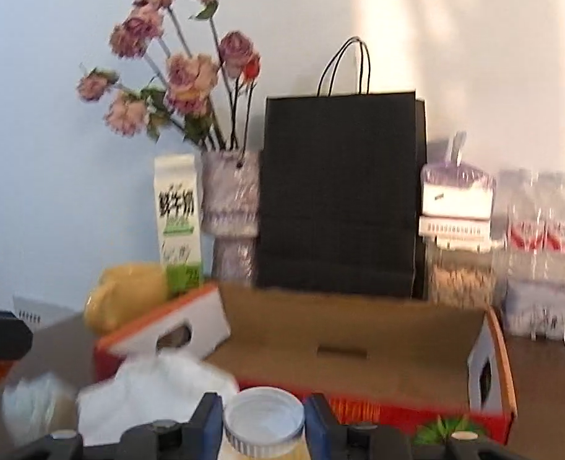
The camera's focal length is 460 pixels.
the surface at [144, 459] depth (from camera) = 7.4 cm
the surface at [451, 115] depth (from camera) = 71.1 cm
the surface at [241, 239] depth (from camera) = 78.6 cm
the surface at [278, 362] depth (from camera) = 49.4 cm
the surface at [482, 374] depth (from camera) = 38.1 cm
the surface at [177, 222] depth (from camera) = 76.4 cm
